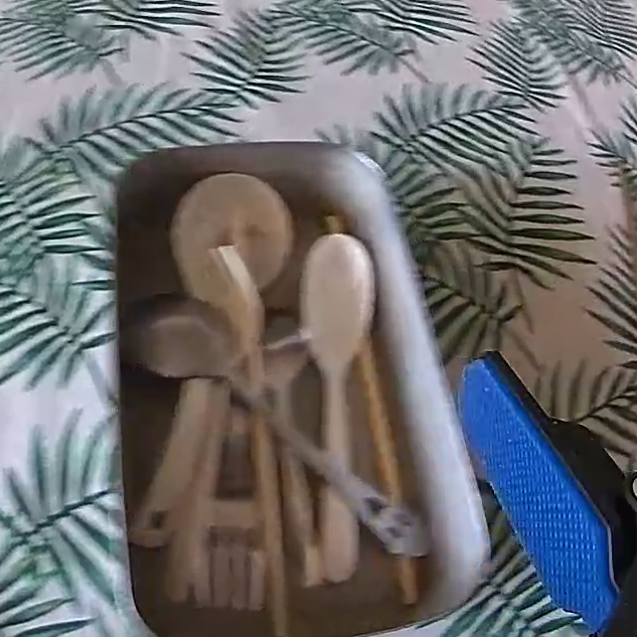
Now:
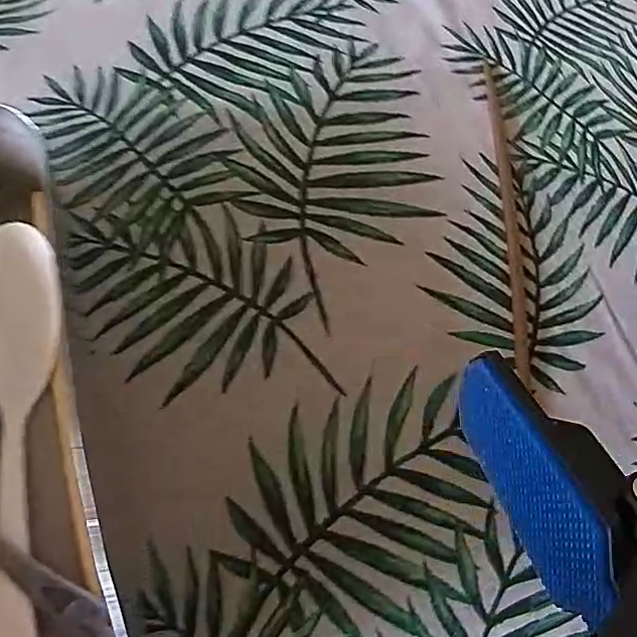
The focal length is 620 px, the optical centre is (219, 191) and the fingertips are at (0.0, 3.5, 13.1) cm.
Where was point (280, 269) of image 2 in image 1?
[499, 288]
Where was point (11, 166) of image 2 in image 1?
[329, 193]
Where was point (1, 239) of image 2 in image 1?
[331, 244]
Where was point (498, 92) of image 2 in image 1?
[626, 181]
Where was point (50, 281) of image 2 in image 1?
[366, 279]
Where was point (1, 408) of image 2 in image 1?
[324, 369]
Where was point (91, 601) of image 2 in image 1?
[394, 509]
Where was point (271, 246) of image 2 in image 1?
[492, 272]
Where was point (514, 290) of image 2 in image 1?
out of view
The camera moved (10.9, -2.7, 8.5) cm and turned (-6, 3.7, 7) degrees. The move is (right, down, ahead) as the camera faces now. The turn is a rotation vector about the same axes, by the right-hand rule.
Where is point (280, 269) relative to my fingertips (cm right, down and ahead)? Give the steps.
Match in image 1: (499, 288)
Lens distortion: too large to triangulate
Depth ≈ 23.0 cm
Right of the camera = (x − centre x) × depth / focal length = (280 − 219) × 23.0 / 620 = 2.3 cm
Down from the camera = (y − centre y) × depth / focal length = (269 − 191) × 23.0 / 620 = 2.9 cm
Offset = (right, down, depth) − fingertips = (2.3, 2.9, 23.0) − (0.0, 3.5, 13.1) = (2.3, -0.6, 9.9) cm
If I closed now, would that point be between the fingertips? no
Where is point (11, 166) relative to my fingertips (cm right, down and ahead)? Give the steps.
Match in image 1: (329, 193)
Lens distortion: small
Without the rotation = (329, 193) rotated by (6, -3.7, -7) degrees = (284, 117)
Shift in x = 284 − 11 = 273 px
Pixels from centre = 284 − 219 = 65 px
Depth = (focal length × move right − pixels from centre × move ahead) / shift = (620 × 10.9 − 65 × 8.5) / 273 = (6758 − 552.5) / 273 = 6205.5 / 273 = 22.7 cm
Right of the camera ≈ -7.9 cm
Down from the camera ≈ -0.9 cm
Offset = (right, down, depth) − fingertips = (-7.9, -0.9, 22.7) − (0.0, 3.5, 13.1) = (-7.9, -4.4, 9.6) cm
If I closed now, would that point be between the fingertips? no
